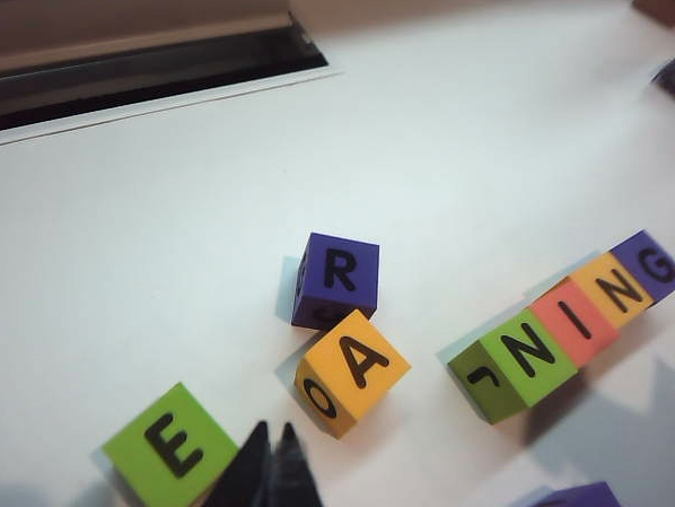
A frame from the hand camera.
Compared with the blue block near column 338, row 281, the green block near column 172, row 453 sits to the left in the photo.
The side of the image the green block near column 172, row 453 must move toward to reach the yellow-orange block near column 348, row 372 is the right.
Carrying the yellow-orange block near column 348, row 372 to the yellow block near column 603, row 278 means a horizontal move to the right in the frame.
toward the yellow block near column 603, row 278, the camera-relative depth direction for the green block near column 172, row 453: farther
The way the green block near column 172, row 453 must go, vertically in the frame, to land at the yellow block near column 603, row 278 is up.
